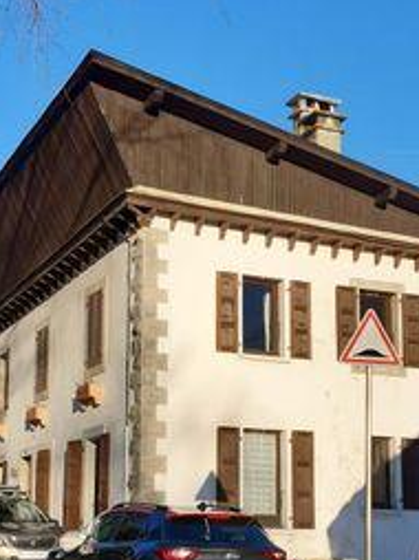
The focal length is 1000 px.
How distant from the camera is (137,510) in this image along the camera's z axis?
491 inches

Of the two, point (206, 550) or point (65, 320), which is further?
point (65, 320)

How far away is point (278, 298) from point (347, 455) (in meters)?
3.84

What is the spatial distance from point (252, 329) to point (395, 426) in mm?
4134

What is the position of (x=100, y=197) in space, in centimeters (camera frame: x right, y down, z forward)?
(-246, -184, 2282)

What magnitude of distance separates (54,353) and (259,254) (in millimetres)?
6643

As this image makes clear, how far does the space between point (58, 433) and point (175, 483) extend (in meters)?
5.61

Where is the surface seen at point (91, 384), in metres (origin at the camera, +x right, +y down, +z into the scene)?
(-2.62, 2.33, 22.17)

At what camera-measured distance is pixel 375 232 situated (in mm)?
23757

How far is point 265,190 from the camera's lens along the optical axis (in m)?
23.0

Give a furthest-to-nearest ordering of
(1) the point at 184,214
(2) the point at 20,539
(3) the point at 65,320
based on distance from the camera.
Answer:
(3) the point at 65,320 > (1) the point at 184,214 > (2) the point at 20,539

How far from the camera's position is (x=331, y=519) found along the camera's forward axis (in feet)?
70.9

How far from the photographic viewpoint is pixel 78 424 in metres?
23.4

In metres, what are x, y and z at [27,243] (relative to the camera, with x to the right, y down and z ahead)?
(-5.07, -1.00, 28.13)

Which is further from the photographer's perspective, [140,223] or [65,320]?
[65,320]

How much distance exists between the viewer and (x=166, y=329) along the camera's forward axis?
20824 millimetres

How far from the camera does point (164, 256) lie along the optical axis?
836 inches

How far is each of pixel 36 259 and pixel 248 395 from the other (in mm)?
8498

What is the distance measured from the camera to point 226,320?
21666mm

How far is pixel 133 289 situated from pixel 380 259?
647 cm

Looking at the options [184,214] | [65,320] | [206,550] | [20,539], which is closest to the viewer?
[206,550]

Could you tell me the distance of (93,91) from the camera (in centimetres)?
2234

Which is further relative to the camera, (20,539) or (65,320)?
(65,320)
